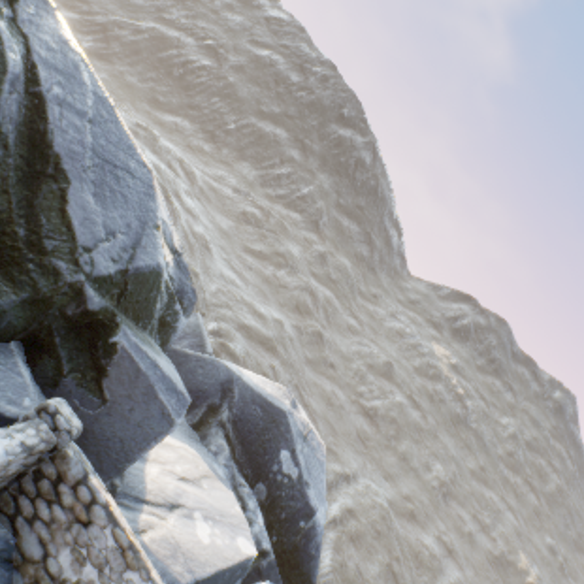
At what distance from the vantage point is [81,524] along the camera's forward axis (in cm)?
996

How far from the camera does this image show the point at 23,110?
11.9m

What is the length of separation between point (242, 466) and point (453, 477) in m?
51.9

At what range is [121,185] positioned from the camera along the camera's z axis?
13765 millimetres

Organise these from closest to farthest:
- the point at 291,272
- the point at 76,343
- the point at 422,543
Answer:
the point at 76,343 → the point at 422,543 → the point at 291,272

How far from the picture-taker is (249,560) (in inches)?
573

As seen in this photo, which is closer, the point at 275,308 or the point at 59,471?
the point at 59,471

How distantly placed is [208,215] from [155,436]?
45451 mm

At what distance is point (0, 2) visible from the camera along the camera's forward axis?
466 inches

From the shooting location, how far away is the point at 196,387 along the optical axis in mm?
19576

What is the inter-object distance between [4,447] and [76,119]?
23.8 ft

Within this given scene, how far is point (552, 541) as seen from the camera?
262ft

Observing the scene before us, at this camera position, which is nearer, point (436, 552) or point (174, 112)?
point (436, 552)

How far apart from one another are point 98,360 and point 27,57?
6.33 meters

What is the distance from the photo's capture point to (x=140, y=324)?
15.3 meters

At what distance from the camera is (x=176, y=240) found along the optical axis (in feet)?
55.5

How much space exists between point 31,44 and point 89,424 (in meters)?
7.79

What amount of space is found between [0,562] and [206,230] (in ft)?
144

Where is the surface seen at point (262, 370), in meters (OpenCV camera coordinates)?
(-1.88, 4.82, 41.31)

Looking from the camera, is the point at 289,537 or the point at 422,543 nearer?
the point at 289,537

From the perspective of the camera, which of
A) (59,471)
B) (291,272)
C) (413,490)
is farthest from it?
(291,272)

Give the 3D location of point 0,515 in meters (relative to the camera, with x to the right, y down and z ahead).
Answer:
(-4.35, 3.23, 9.93)

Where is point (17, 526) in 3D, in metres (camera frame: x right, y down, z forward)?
(-4.09, 3.40, 9.93)
